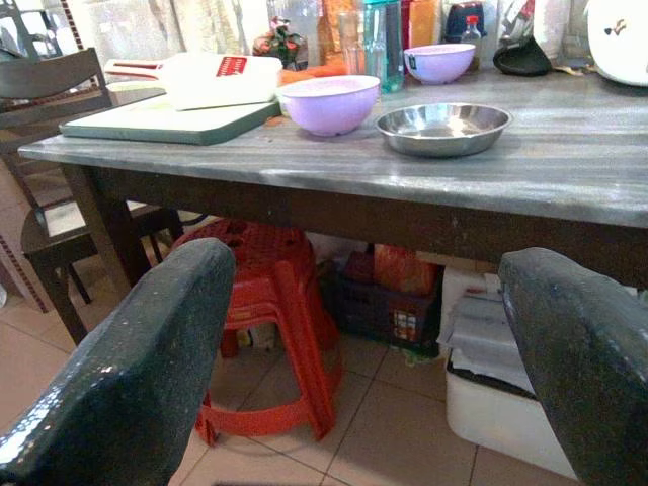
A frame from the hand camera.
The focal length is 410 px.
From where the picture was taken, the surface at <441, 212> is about 42.6 cm away.
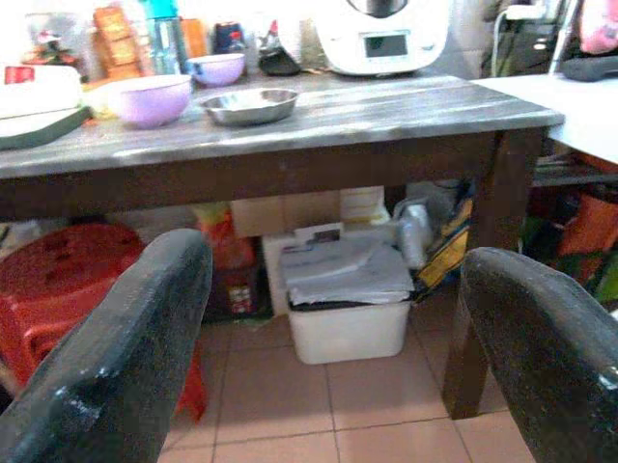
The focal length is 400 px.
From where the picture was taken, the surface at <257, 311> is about 125.8 cm away.
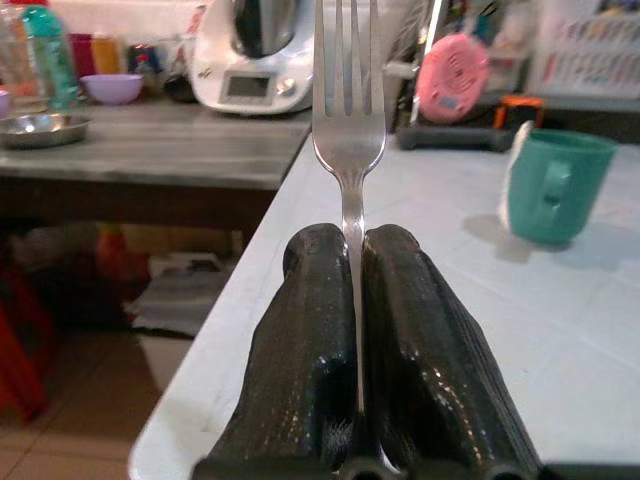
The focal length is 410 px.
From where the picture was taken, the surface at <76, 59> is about 107.1 cm away.
